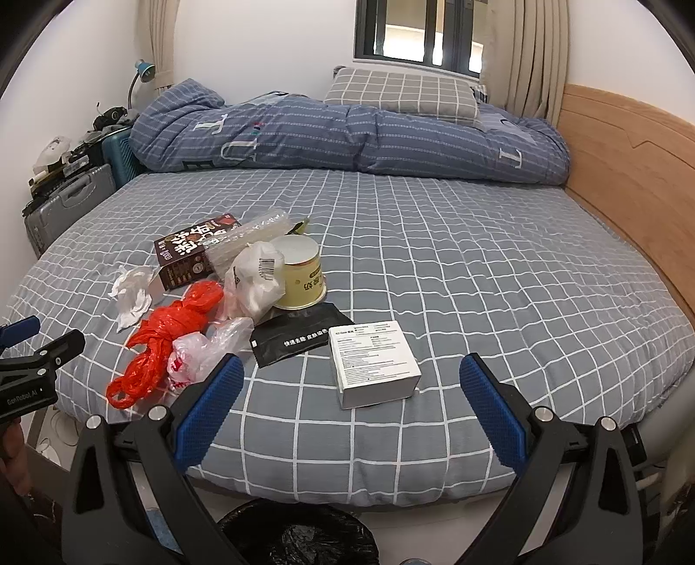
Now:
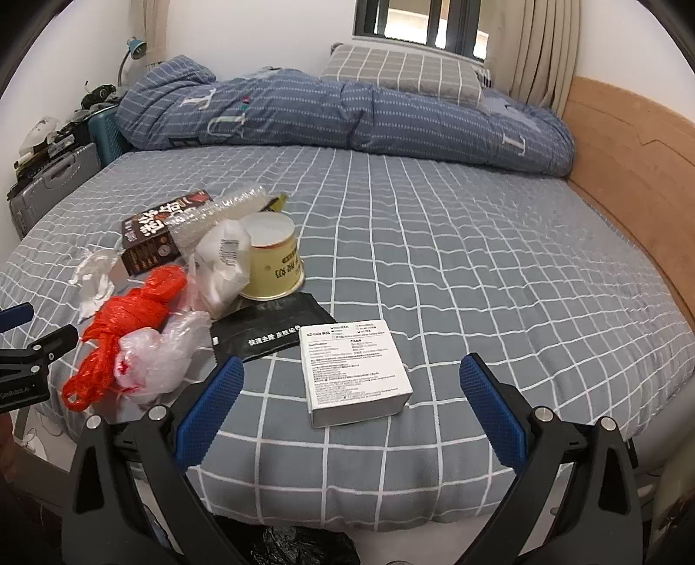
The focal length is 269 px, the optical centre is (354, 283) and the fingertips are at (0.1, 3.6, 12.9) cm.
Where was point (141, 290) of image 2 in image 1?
[183, 302]
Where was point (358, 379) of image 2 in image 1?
[378, 365]
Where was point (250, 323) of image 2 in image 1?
[282, 328]
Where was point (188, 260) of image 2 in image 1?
[224, 277]
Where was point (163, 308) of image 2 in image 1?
[203, 318]
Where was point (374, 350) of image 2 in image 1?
[389, 344]
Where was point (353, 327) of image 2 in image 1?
[372, 326]
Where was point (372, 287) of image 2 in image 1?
[384, 296]
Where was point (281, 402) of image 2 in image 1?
[315, 390]
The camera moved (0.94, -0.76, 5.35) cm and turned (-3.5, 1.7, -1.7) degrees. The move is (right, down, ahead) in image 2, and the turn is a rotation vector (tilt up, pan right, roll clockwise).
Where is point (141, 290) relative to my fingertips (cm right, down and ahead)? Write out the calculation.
Match in image 1: (183, 302)
Lens distortion: too large to triangulate
Depth ≈ 21.5 cm
Right of the camera ≈ -22.2 cm
Down from the camera ≈ 0.7 cm
From the fingertips = (right, down, depth) − fingertips = (-22.2, 0.7, 21.5) − (0.1, 3.6, 12.9) = (-22.3, -2.9, 8.6) cm
Between the fingers? no
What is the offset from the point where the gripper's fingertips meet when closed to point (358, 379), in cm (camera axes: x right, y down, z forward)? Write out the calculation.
Match in image 1: (378, 365)
Lens distortion: small
Corrected for the turn = (378, 365) rotated by (3.5, -1.7, 1.7) degrees = (367, 348)
Parallax in y = 348 − 379 = -31 px
Pixels from centre = 348 − 283 = 65 px
Depth = (focal length × move down − pixels from centre × move ahead) ÷ parallax = (269 × (-0.76) − 65 × 5.35) ÷ (-31) = (-204.44 − 347.75) ÷ (-31) = -552.19 ÷ (-31) = 17.8 cm
Right of the camera ≈ 0.3 cm
Down from the camera ≈ 6.7 cm
From the fingertips = (right, down, depth) − fingertips = (0.3, 6.7, 17.8) − (0.1, 3.6, 12.9) = (0.2, 3.1, 4.9) cm
Between the fingers? no
